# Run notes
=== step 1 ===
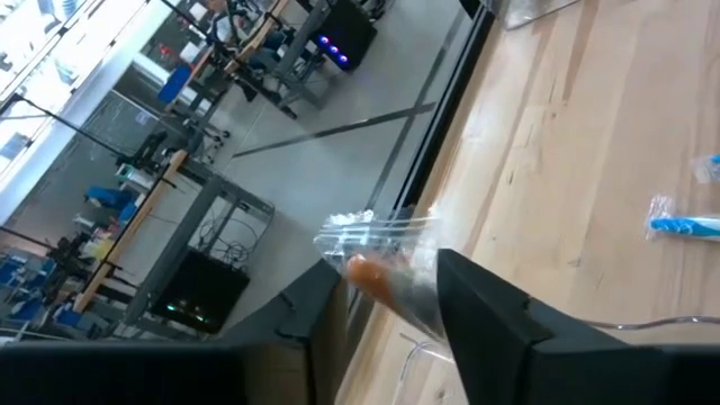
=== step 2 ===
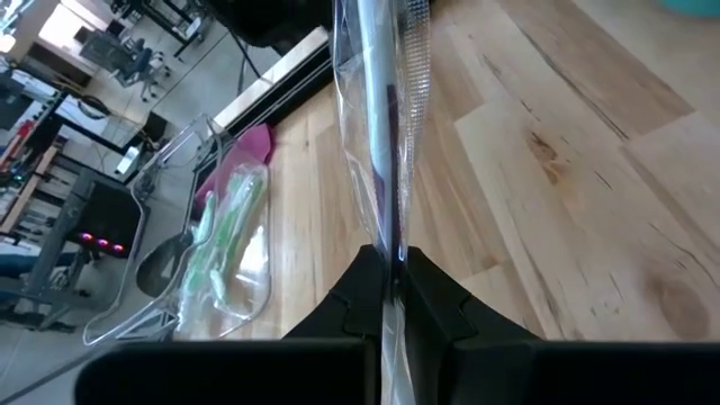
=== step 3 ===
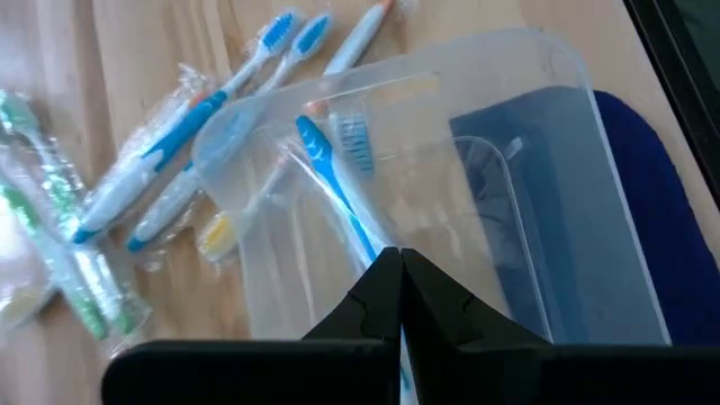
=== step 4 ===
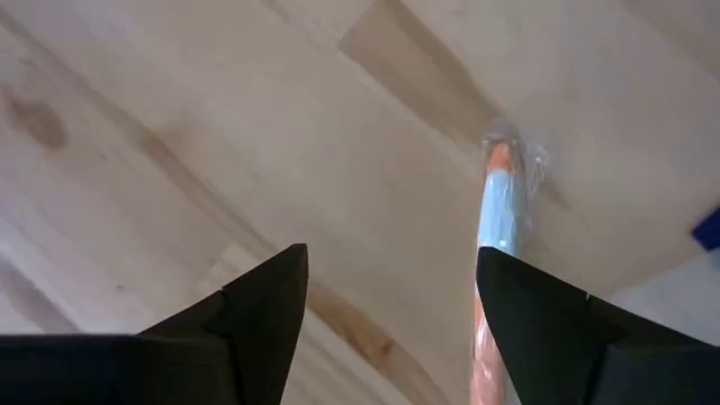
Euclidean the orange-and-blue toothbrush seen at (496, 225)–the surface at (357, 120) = 0.07 m.
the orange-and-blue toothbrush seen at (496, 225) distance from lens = 0.14 m.
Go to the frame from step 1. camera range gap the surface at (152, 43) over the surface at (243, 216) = 0.62 m.
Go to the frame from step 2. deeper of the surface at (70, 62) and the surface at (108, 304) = The surface at (70, 62).
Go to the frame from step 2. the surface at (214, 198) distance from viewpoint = 0.52 m.
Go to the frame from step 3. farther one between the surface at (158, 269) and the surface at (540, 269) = The surface at (158, 269).
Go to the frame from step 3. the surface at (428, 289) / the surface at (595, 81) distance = 0.19 m.
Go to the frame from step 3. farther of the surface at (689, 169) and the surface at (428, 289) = The surface at (689, 169).
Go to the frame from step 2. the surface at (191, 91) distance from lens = 4.17 m.
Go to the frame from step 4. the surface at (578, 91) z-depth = 0.14 m.
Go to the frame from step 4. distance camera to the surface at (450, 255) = 0.15 m.
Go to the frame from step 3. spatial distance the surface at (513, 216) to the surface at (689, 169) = 0.09 m.
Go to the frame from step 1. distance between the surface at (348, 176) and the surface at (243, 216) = 1.32 m.
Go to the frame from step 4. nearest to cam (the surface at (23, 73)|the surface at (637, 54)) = The surface at (637, 54).
